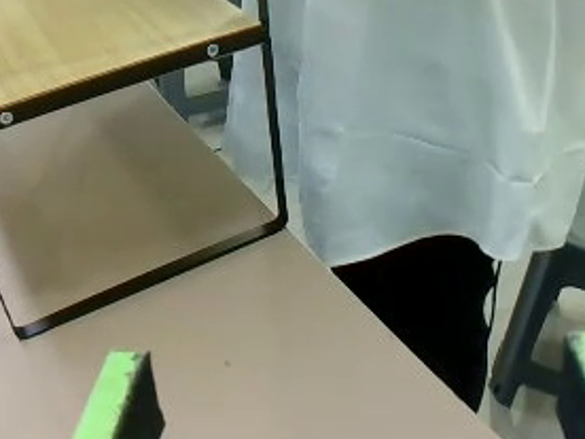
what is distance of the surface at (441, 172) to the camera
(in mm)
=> About 596 millimeters.
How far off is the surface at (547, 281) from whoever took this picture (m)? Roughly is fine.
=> 1.27 meters from the camera.
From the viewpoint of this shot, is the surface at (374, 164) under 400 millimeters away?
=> no
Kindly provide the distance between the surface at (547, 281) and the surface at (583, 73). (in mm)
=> approx 781 millimeters
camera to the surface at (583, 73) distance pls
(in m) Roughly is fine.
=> It's 0.55 meters away.
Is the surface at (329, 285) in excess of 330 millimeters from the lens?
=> yes
